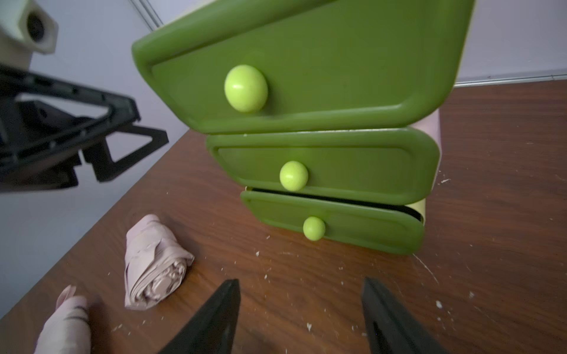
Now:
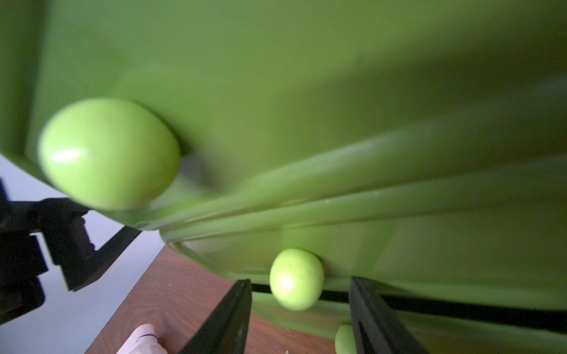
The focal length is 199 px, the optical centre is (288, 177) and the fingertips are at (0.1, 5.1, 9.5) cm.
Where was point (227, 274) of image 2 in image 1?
[239, 179]
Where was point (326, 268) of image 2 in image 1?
[309, 176]
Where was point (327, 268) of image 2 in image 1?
[310, 176]
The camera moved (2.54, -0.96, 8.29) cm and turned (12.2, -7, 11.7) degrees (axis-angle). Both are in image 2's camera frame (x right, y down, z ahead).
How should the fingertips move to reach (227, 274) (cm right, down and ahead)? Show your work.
Same point in image 1: (239, 179)
Lens distortion: small, but non-square pixels can throw off triangulation
Depth by eye ≈ 13.6 cm
Right of the camera ≈ -4.2 cm
Down from the camera ≈ 6.2 cm
From the fingertips = (right, down, depth) - fingertips = (-4.2, 6.2, 13.6) - (0.1, 5.1, 9.5) = (-4.3, 1.1, 4.1) cm
Would closing now pinch that exact spot? no
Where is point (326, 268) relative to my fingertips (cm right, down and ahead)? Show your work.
Same point in image 1: (309, 176)
Lens distortion: small, but non-square pixels can throw off triangulation
Depth by eye ≈ 8.9 cm
Right of the camera ≈ 1.7 cm
Down from the camera ≈ 3.8 cm
From the fingertips = (right, down, depth) - fingertips = (1.7, 3.8, 8.9) - (0.1, 5.1, 9.5) = (1.6, -1.3, -0.6) cm
Would closing now pinch that exact spot? maybe
